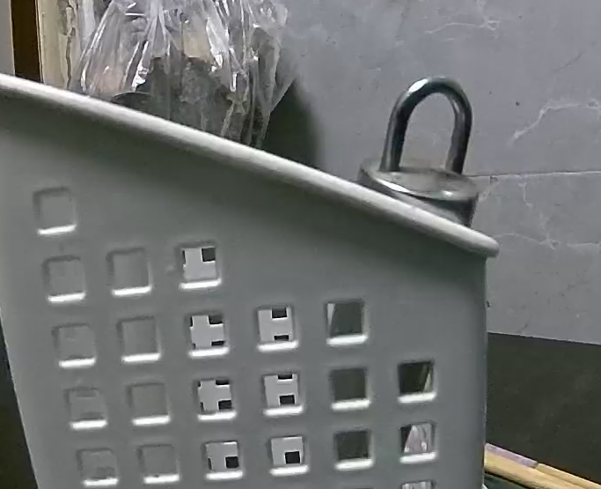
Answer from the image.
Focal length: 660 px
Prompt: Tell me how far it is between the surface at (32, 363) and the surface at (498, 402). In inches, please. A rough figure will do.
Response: 15 in

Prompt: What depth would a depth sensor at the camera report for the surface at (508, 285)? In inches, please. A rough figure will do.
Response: 23 in

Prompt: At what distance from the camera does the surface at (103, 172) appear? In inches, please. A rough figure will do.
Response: 3 in

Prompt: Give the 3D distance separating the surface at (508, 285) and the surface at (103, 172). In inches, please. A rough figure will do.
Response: 21 in

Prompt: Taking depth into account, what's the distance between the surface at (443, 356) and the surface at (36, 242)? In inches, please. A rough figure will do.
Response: 2 in

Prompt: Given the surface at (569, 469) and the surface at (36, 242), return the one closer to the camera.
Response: The surface at (36, 242)

